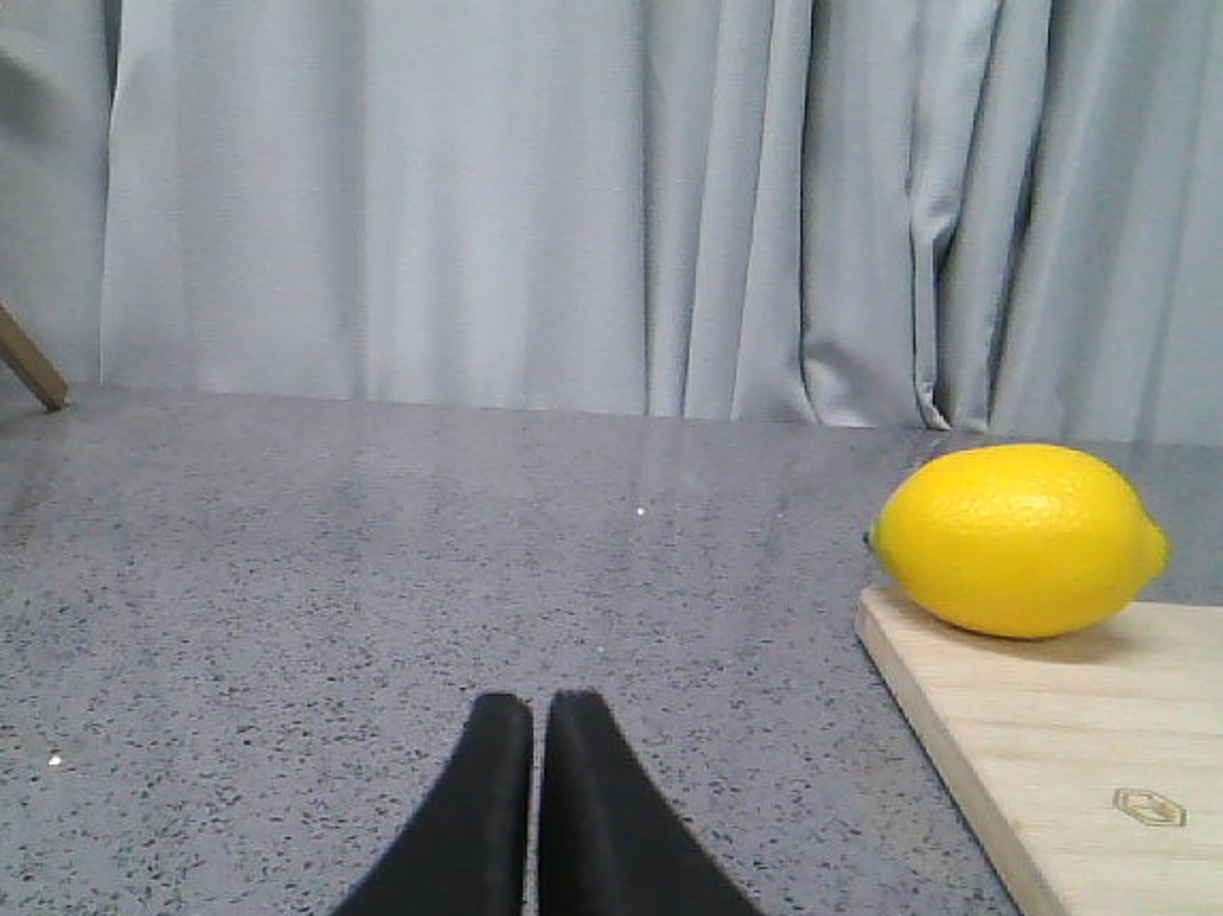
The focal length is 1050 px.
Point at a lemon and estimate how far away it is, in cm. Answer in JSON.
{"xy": [1012, 539], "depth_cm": 34.0}
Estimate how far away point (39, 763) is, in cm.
30.6
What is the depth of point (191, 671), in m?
0.360
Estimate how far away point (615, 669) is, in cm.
37.4
